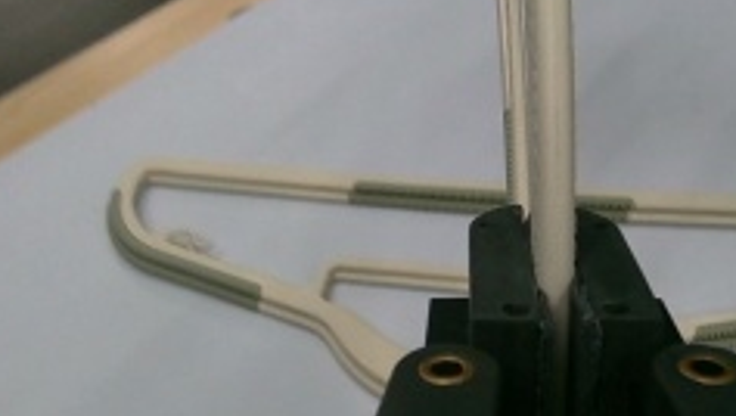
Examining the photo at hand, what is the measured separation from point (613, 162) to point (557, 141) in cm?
30.4

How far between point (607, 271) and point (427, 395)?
3.2 cm

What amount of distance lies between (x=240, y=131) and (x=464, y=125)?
13.8cm

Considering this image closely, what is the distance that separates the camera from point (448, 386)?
0.070m

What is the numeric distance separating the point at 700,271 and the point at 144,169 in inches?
12.24

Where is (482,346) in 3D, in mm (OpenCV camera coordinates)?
(14, 16, 78)

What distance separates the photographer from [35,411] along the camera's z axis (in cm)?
32.2

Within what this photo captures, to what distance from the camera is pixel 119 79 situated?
1.729 ft

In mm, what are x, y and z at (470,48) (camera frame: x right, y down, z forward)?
(71, -109, 455)

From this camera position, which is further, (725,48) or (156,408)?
(725,48)

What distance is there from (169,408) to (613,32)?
354 millimetres

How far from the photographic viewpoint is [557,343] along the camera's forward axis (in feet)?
0.280

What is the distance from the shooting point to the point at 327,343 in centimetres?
31.7

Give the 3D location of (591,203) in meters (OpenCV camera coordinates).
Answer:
(0.117, -0.003, 0.339)

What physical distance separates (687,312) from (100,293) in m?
0.289

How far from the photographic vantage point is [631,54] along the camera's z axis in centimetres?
42.3

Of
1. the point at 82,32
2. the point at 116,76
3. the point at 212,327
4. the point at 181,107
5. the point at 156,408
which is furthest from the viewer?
the point at 82,32

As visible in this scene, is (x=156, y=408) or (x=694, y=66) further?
(x=694, y=66)

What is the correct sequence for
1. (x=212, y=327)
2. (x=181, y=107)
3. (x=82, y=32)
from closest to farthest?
(x=212, y=327)
(x=181, y=107)
(x=82, y=32)

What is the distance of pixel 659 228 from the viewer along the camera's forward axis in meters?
0.327

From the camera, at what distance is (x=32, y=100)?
525mm

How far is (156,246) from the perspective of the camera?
367 mm

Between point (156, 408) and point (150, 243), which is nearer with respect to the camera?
point (156, 408)
